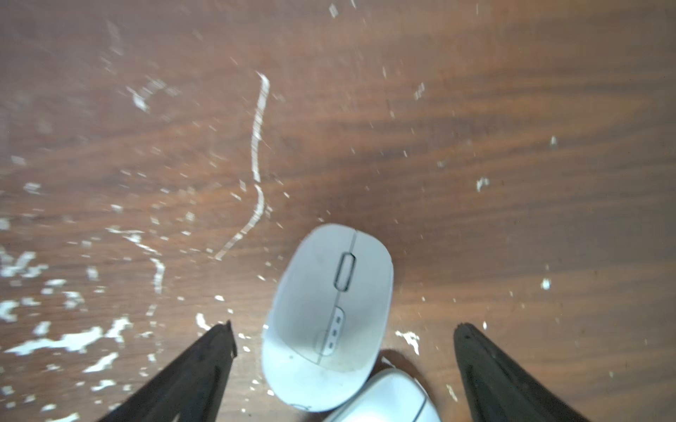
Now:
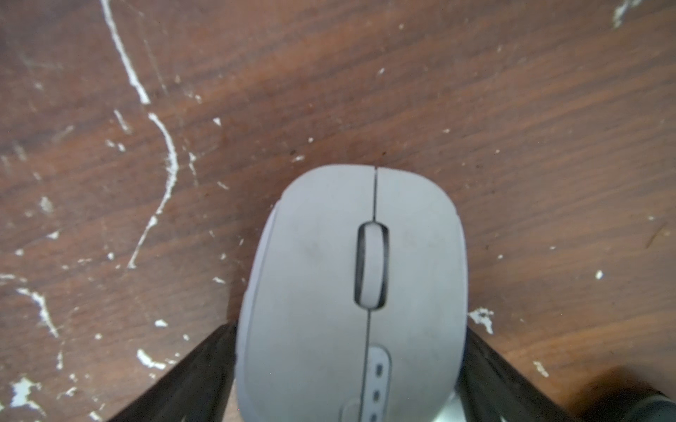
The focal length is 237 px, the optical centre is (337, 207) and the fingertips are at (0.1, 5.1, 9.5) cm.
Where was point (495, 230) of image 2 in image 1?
[421, 281]
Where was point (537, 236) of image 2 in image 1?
[445, 290]
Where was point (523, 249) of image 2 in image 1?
[436, 297]
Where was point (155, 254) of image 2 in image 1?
[233, 254]
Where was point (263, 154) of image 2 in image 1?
[304, 214]
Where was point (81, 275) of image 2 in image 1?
[189, 258]
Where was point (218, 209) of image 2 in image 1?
[274, 237]
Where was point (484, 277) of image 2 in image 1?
[413, 310]
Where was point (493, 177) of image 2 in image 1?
[420, 250]
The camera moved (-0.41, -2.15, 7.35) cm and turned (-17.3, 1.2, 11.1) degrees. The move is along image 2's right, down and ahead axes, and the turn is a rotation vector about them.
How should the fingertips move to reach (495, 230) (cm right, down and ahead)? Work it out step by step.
In image 1: (421, 281)
Lens distortion: small
With the camera's turn undone = (421, 281) rotated by (17.3, -1.2, -11.1) degrees = (418, 191)
Shift in x = 418 - 495 = -77 px
Pixels from centre = 418 - 337 = 81 px
Depth = (focal length * move right - pixels from centre * move ahead) / shift = (237 * (-0.41) - 81 * 7.35) / (-77) = (-97.17 - 595.35) / (-77) = -692.52 / (-77) = 9.0 cm
Right of the camera = (x - centre x) * depth / focal length = (495 - 337) * 9.0 / 237 = 6.0 cm
Down from the camera = (y - centre y) * depth / focal length = (230 - 207) * 9.0 / 237 = 0.9 cm
Offset = (right, down, depth) - fingertips = (6.0, 0.9, 9.0) - (0.1, 5.1, 9.5) = (5.9, -4.2, -0.5) cm
Is that point where the fingertips would close? no
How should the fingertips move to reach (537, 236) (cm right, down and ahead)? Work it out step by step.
In image 1: (445, 290)
Lens distortion: small
With the camera's turn undone = (445, 290) rotated by (17.3, -1.2, -11.1) degrees = (441, 195)
Shift in x = 441 - 537 = -96 px
Pixels from centre = 441 - 337 = 104 px
Depth = (focal length * move right - pixels from centre * move ahead) / shift = (237 * (-0.41) - 104 * 7.35) / (-96) = (-97.17 - 764.4) / (-96) = -861.57 / (-96) = 9.0 cm
Right of the camera = (x - centre x) * depth / focal length = (537 - 337) * 9.0 / 237 = 7.6 cm
Down from the camera = (y - centre y) * depth / focal length = (236 - 207) * 9.0 / 237 = 1.1 cm
Offset = (right, down, depth) - fingertips = (7.6, 1.1, 9.0) - (0.1, 5.1, 9.5) = (7.5, -4.0, -0.5) cm
Is that point where the fingertips would close? no
